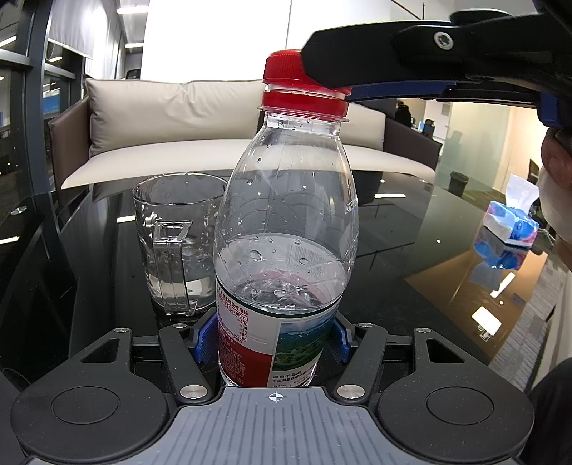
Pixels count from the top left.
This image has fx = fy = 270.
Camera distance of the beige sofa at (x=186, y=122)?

117.9 cm

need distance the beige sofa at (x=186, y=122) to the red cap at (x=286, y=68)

132.8 cm

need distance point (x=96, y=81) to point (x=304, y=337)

144.4 cm

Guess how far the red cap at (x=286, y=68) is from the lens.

7.7 cm

